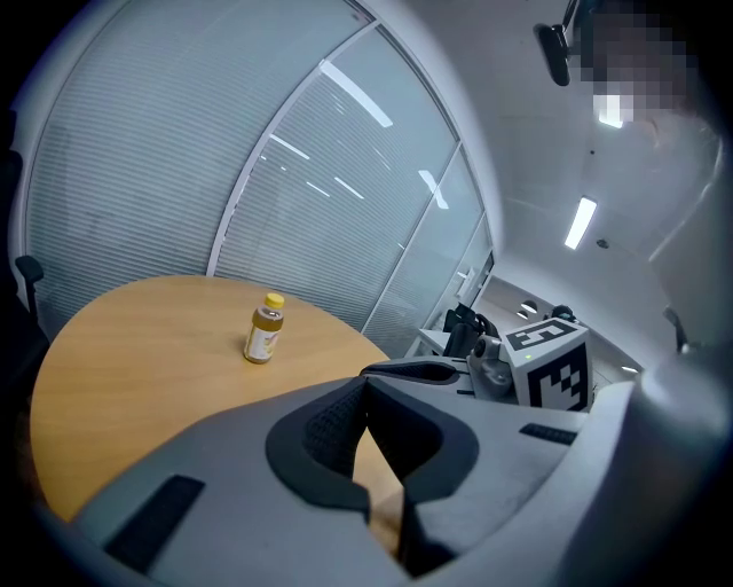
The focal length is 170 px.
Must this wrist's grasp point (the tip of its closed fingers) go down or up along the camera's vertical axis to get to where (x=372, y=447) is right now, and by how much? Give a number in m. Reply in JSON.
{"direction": "down", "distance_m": 0.267}

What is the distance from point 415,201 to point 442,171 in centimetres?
40.6

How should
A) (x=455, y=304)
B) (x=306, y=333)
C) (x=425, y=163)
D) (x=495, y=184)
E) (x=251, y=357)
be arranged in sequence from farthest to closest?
(x=455, y=304) > (x=495, y=184) > (x=425, y=163) > (x=306, y=333) > (x=251, y=357)

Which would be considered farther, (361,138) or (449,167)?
(449,167)

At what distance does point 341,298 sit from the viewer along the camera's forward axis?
3.742ft

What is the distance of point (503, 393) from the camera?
0.10m

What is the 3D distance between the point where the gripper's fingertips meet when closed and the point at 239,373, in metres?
0.36

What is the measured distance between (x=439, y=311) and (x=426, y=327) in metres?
0.29

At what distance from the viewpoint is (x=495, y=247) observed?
2739 mm

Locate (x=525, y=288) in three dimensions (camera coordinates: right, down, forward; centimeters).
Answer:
(338.7, -13.8, 293.1)

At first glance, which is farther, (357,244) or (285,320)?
(357,244)

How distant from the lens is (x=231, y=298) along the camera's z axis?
53.7cm

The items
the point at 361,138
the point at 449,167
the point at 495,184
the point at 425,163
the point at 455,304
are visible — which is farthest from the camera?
the point at 455,304

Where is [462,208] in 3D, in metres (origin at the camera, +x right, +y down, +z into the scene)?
(0.981, -0.890, 1.535)

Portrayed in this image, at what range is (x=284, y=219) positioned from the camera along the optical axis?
2.326 feet

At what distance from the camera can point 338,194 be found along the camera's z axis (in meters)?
0.80

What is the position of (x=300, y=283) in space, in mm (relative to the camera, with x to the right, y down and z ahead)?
(-358, -60, 908)

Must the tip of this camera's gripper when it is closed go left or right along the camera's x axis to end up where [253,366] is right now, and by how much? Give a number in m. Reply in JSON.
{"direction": "left", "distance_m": 0.271}

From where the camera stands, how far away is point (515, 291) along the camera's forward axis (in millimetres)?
3264

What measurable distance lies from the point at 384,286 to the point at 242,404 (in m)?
1.19

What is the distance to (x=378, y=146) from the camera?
0.78m

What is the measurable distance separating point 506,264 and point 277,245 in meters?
4.34

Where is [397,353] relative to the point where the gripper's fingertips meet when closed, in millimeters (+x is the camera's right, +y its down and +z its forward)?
(395, 698, 2009)

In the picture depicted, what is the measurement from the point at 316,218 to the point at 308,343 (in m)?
0.60

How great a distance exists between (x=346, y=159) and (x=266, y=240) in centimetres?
55.3

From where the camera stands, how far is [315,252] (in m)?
0.88
